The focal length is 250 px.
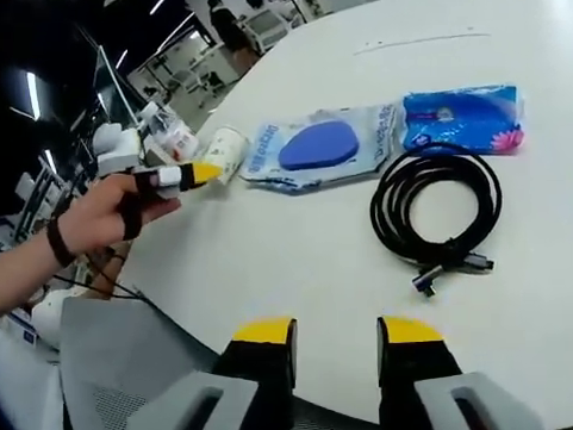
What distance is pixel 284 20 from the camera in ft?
7.17

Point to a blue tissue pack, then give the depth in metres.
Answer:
(461, 118), 0.199 metres

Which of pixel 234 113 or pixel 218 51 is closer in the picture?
pixel 234 113

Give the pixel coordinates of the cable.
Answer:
(435, 207)

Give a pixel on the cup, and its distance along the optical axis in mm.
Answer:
[223, 151], 354 mm

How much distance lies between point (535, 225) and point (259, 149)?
0.34 meters

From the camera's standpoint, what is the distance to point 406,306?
159 millimetres

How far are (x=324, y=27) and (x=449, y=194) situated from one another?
0.82 m

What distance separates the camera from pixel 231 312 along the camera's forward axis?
25.0 centimetres

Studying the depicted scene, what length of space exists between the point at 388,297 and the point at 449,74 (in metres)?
0.31

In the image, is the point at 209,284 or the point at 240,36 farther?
the point at 240,36

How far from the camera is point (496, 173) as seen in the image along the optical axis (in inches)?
6.36

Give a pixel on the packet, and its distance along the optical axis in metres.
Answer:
[321,148], 0.292 metres

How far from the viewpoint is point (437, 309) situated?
0.472ft

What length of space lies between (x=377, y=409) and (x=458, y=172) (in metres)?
0.20

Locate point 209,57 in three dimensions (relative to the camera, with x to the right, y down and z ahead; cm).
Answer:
(-139.8, -255.5, 346.0)

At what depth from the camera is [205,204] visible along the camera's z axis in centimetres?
40.2

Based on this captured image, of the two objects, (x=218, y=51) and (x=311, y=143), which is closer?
(x=311, y=143)

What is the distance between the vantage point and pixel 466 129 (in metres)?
0.19

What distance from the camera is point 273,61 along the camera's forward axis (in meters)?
0.71

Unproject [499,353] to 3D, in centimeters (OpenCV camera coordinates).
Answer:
(13.2, 9.4, 10.0)
